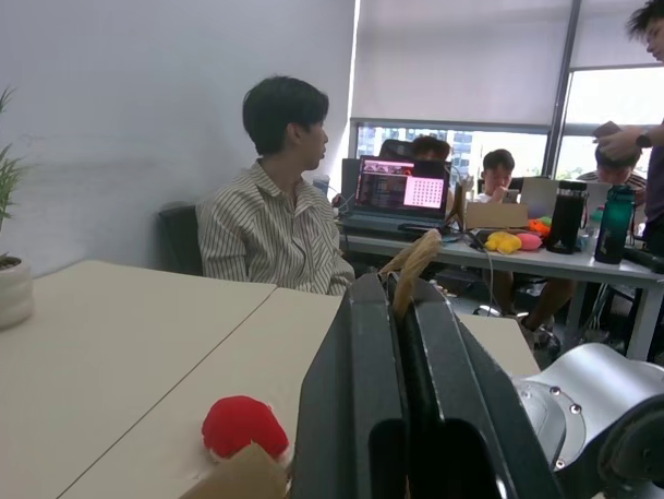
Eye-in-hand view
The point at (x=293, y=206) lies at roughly 43.0 in from the camera.
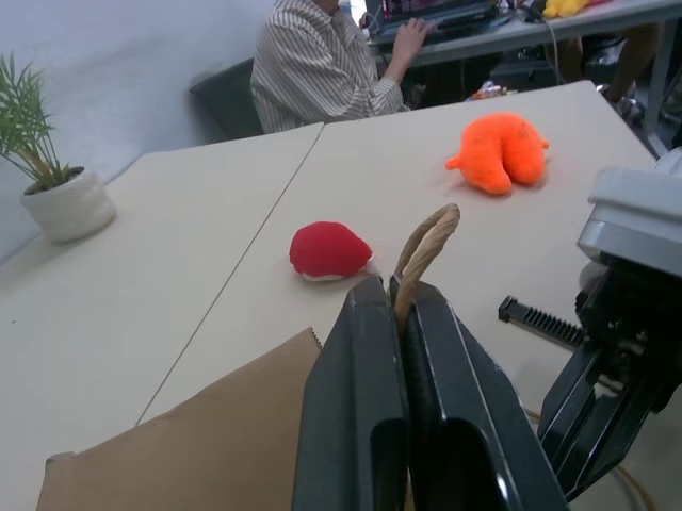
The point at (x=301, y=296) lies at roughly 15.9 in from the camera.
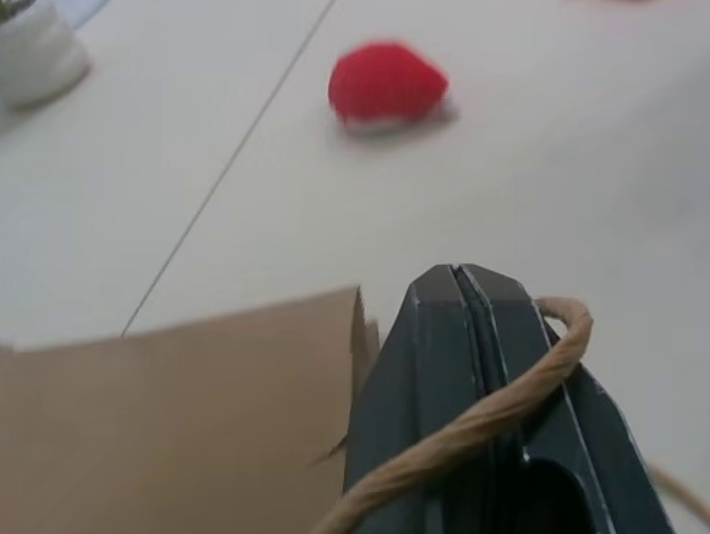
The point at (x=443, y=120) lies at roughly 13.9 in from the camera.
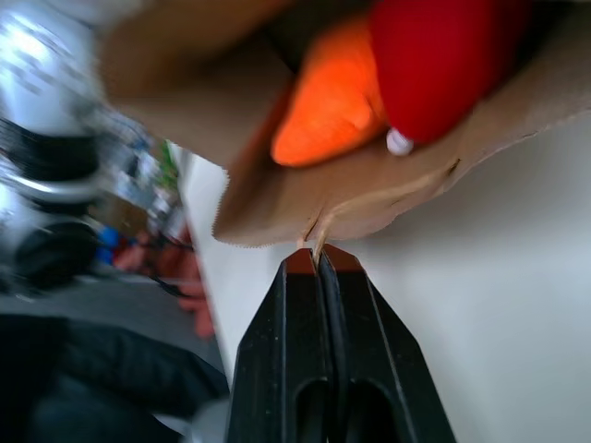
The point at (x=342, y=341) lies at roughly 2.4 in from the camera.
